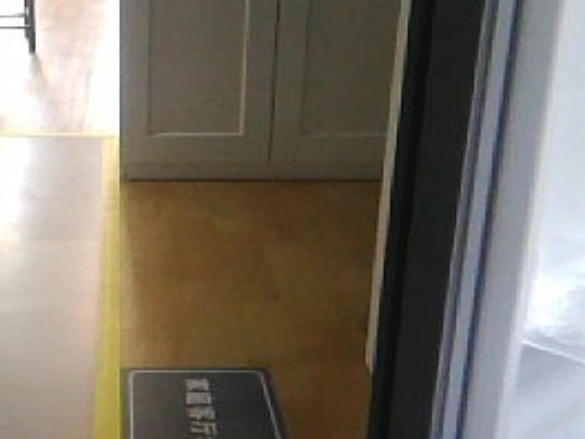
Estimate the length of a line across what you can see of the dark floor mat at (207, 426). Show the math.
Physical span ≈ 28.6 cm
Edge pixels: (127, 426), (282, 426)
Span in the image = 282 - 127 = 155 px
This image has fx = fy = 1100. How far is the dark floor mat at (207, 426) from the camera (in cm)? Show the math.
Distance = focal length · physical span / span in the image = 1100 · 28.6 / 155 = 203.0 cm
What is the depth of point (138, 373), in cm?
221.4
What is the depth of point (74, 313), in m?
2.476
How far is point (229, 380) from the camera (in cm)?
218.2
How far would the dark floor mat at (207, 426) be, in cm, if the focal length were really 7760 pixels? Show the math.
Distance = focal length · physical span / span in the image = 7760 · 28.6 / 155 = 1431.8 cm
